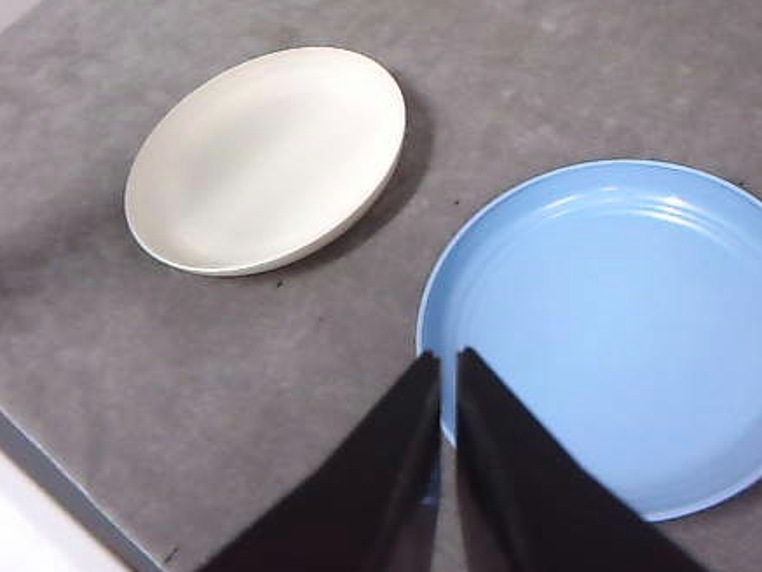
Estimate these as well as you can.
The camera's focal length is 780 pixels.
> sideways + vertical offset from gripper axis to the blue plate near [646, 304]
10.4 cm to the right; 13.3 cm down.
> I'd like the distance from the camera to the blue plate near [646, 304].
About 40.9 cm.
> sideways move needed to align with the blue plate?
10.4 cm to the right.
